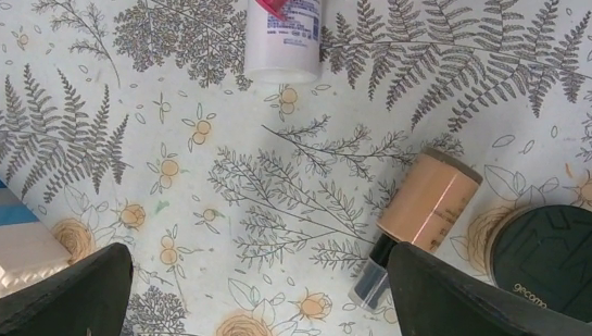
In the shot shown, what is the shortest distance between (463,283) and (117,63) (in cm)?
29.5

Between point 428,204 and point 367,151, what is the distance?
0.056 metres

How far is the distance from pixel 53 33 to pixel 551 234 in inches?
13.76

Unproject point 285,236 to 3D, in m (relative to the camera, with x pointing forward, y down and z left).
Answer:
(0.301, 0.044, 0.007)

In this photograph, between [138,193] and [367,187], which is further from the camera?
[138,193]

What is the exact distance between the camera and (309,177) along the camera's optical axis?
0.299 metres

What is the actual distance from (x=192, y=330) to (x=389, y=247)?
147 millimetres

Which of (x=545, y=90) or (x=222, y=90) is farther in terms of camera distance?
(x=222, y=90)

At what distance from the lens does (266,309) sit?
302mm

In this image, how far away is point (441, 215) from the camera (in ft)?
0.824

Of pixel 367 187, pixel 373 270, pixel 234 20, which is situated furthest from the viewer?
pixel 234 20

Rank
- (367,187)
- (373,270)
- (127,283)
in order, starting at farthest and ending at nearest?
1. (367,187)
2. (373,270)
3. (127,283)

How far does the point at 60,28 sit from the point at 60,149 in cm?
8.9

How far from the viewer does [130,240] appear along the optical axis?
323 mm

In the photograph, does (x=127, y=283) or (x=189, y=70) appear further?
(x=189, y=70)

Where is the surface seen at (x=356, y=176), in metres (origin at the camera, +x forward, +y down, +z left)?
(0.293, 0.006, -0.037)

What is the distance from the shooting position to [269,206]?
30.3 cm

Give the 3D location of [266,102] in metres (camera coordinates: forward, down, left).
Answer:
(0.306, -0.042, 0.020)

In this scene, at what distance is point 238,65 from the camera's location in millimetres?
311

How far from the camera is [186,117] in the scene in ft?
1.040

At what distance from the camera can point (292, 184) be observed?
0.986 feet

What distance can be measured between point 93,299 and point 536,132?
25.1 centimetres

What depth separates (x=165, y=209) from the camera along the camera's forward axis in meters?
0.318
